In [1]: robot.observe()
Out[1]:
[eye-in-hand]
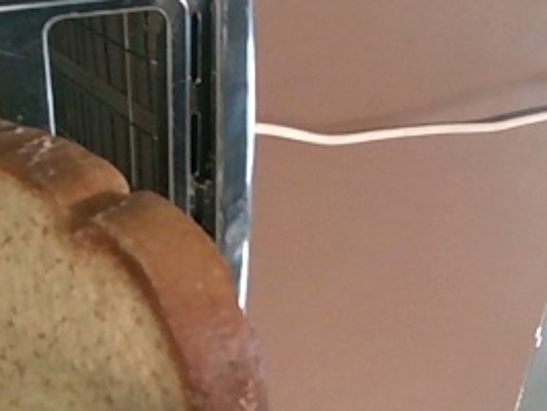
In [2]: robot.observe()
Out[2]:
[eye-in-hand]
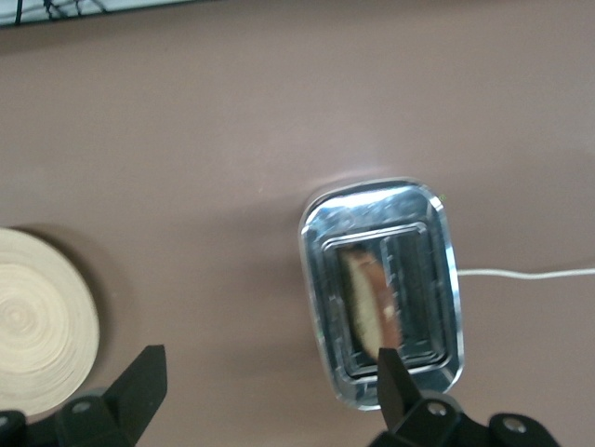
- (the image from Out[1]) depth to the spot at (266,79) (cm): 49.1
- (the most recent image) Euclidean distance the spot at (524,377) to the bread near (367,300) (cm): 40.1
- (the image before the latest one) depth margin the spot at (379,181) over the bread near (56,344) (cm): 42.2
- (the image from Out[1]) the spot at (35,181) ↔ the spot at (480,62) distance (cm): 49.3
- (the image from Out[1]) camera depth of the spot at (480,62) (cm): 59.6
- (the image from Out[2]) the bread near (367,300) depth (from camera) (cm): 37.6
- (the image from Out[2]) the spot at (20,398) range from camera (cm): 60.8
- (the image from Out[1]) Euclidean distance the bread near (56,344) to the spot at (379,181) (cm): 44.1
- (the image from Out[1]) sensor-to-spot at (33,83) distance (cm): 21.9
